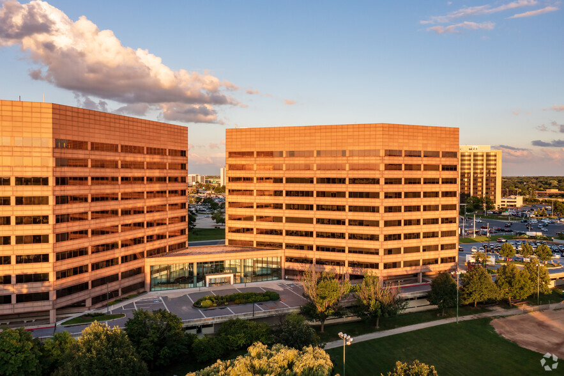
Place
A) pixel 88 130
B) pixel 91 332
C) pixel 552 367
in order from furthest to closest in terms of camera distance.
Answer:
1. pixel 88 130
2. pixel 552 367
3. pixel 91 332

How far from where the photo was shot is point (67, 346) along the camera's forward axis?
48062 mm

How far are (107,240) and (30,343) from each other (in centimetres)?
3053

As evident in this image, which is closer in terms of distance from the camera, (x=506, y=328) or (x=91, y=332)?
(x=91, y=332)

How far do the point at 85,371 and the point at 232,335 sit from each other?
21.9 meters

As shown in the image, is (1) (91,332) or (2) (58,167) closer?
(1) (91,332)

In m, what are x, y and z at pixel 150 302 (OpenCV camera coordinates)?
(-26.69, 23.26, 74.31)

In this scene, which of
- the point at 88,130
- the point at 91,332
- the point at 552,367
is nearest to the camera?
the point at 91,332

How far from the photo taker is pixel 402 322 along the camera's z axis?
74.6 m

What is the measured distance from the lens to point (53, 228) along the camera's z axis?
64938 millimetres

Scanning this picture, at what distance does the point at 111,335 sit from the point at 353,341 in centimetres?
4053

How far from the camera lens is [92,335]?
45094 mm

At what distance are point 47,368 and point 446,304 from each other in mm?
70720

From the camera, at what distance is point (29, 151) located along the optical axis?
6350cm

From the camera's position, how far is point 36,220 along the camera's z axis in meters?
64.0

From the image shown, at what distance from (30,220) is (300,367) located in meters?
56.1

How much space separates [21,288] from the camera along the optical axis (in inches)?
2457

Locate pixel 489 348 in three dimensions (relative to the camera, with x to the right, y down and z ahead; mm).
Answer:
(36174, 27882, 63844)

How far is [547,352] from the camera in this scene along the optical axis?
61.8 m

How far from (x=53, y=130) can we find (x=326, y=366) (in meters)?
60.6

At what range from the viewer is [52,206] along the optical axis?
64750mm

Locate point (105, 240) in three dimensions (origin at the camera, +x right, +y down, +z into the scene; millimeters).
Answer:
(-35727, 10679, 74250)

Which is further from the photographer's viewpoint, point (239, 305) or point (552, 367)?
point (239, 305)
